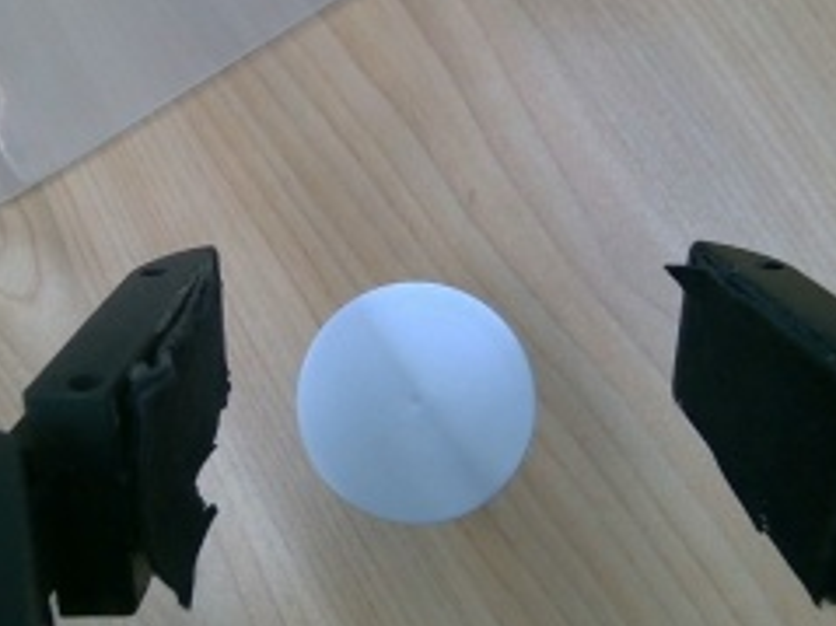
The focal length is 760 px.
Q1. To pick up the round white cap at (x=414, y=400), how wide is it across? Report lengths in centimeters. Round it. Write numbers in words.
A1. Four centimetres.

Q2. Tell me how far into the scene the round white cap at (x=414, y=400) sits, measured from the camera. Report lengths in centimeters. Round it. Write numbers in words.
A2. Thirteen centimetres.

